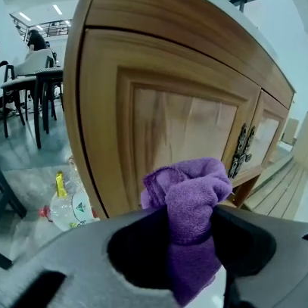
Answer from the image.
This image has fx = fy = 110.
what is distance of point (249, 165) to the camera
Its depth is about 27.1 centimetres.
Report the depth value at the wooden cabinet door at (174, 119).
The camera is 13.7 centimetres from the wooden cabinet door at (174, 119).
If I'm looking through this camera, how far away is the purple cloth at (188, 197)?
Roughly 7.7 centimetres from the viewpoint.
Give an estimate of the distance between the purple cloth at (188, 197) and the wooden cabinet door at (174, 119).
roughly 9.6 centimetres
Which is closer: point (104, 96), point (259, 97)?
The nearer one is point (104, 96).
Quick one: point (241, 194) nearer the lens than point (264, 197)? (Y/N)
Y
